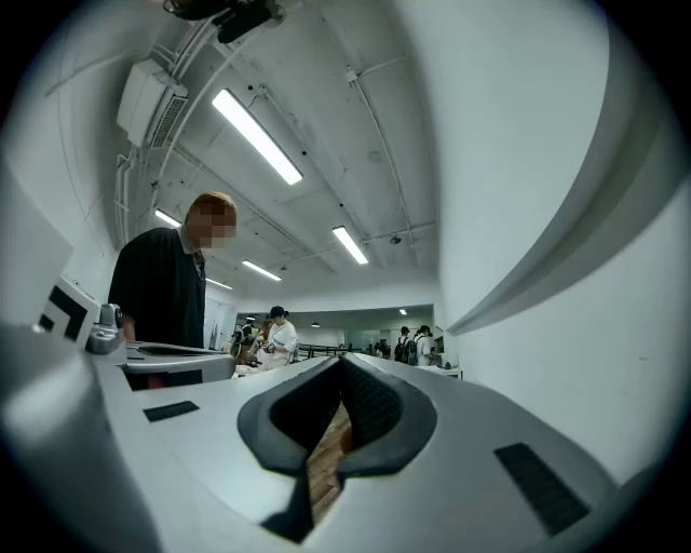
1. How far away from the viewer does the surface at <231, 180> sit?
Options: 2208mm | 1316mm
2208mm
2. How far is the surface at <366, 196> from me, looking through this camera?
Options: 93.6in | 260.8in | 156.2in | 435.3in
93.6in
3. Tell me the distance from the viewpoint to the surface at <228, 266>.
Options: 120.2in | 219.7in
219.7in
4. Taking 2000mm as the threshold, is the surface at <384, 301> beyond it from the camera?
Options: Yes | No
Yes
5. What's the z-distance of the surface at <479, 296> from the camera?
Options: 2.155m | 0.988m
0.988m
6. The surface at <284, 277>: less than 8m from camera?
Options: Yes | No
Yes
